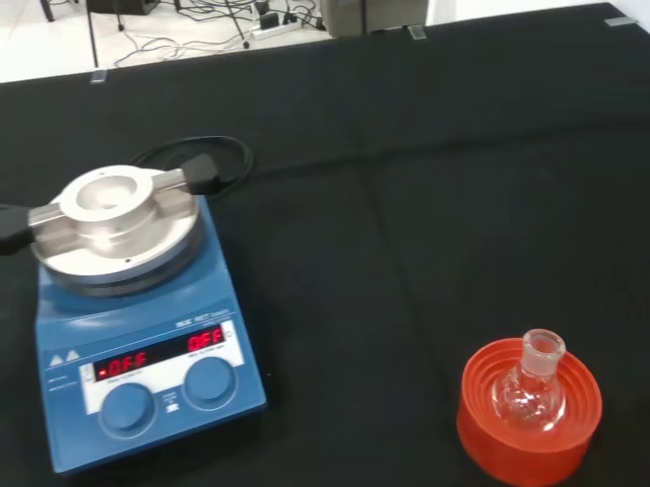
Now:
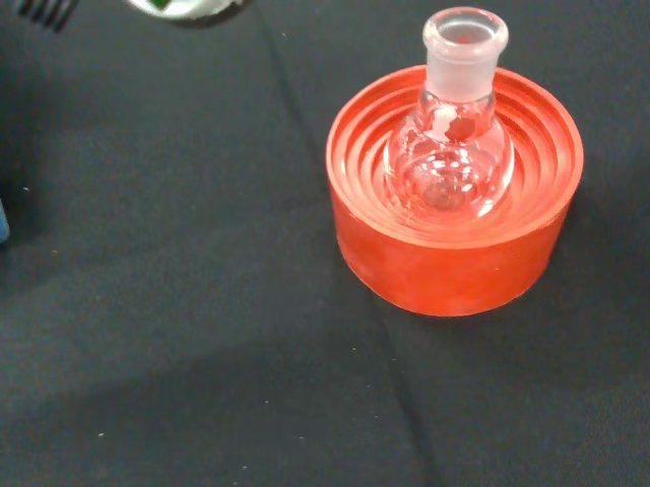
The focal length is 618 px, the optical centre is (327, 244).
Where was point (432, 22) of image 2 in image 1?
[528, 334]
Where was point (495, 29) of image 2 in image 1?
[559, 346]
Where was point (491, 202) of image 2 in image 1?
[551, 424]
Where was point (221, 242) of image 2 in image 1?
[388, 422]
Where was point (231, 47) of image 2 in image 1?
[387, 290]
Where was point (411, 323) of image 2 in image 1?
out of view
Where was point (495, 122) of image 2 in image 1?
[555, 384]
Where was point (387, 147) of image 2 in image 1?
[495, 385]
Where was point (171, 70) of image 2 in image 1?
[350, 301]
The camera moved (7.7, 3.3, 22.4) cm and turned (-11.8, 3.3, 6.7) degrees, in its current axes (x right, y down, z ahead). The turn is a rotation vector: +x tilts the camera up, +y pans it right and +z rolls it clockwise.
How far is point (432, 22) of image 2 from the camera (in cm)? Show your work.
Match in image 1: (528, 334)
Lens distortion: small
Without the rotation = (528, 334) rotated by (11.8, -3.3, -6.7) degrees = (490, 184)
Disparity in y = 184 - 22 = 162 px
Pixels from centre = 184 - 244 = -60 px
Depth = (focal length · move down - pixels from centre · move ahead) / disparity = (618 · 3.3 - (-60) · 22.4) / 162 = (2039.4 - (-1344)) / 162 = 3383.4 / 162 = 20.9 cm
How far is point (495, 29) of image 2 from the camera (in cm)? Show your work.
Match in image 1: (559, 346)
Lens distortion: small
Without the rotation = (559, 346) rotated by (11.8, -3.3, -6.7) degrees = (520, 192)
Disparity in y = 192 - 29 = 163 px
Pixels from centre = 192 - 244 = -52 px
Depth = (focal length · move down - pixels from centre · move ahead) / disparity = (618 · 3.3 - (-52) · 22.4) / 163 = (2039.4 - (-1164.8)) / 163 = 3204.2 / 163 = 19.7 cm
